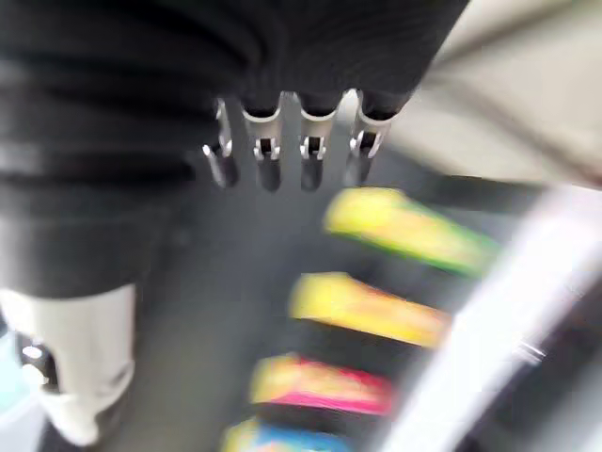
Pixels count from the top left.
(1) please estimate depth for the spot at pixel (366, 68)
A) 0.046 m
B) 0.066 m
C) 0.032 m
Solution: B) 0.066 m
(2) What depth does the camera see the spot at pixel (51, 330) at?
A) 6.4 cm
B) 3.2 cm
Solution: A) 6.4 cm
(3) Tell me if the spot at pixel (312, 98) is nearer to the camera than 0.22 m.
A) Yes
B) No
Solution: A) Yes
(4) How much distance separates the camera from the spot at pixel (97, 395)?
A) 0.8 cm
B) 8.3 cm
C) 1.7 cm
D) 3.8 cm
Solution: B) 8.3 cm
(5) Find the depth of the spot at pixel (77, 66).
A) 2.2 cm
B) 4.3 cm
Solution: B) 4.3 cm
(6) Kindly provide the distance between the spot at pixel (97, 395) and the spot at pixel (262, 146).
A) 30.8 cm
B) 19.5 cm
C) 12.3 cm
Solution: C) 12.3 cm
